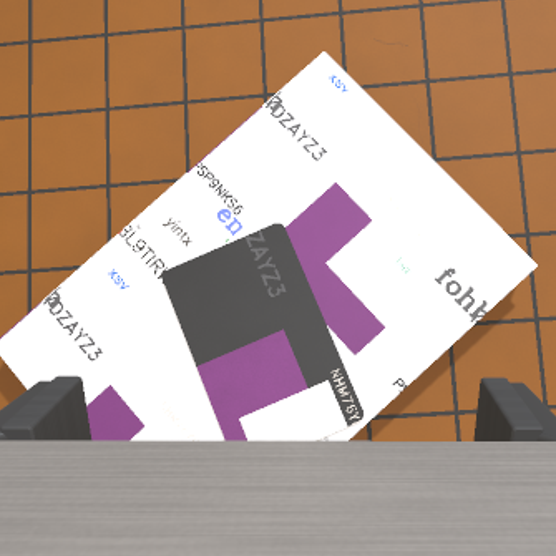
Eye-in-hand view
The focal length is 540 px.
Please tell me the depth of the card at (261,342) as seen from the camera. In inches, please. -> roughly 8in
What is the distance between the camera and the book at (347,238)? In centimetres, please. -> roughly 22cm
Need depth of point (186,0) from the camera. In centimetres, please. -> roughly 26cm
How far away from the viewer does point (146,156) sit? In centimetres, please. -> roughly 25cm
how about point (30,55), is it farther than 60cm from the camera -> nope
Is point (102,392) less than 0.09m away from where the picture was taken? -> nope
